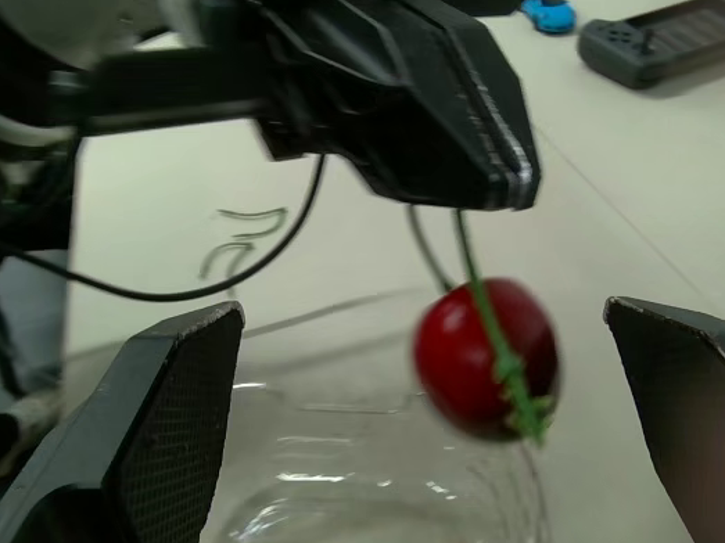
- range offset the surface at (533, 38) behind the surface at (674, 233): 21.3 centimetres.
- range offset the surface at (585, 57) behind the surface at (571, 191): 12.0 centimetres.
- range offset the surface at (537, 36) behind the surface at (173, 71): 46.1 centimetres.
